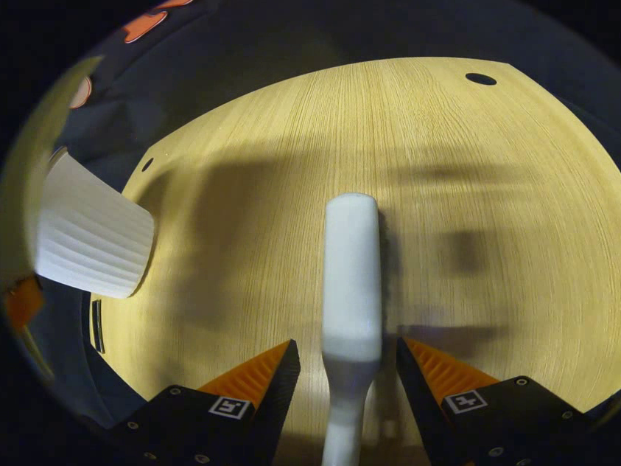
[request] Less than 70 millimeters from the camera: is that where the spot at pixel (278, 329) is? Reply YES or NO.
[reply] NO
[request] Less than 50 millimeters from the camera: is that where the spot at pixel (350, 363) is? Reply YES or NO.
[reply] NO
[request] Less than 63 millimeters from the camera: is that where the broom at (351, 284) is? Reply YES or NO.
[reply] NO
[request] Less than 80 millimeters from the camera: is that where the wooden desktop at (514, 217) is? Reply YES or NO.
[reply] NO
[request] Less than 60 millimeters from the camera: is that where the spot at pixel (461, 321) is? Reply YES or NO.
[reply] NO
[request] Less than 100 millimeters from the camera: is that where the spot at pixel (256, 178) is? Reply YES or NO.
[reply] NO
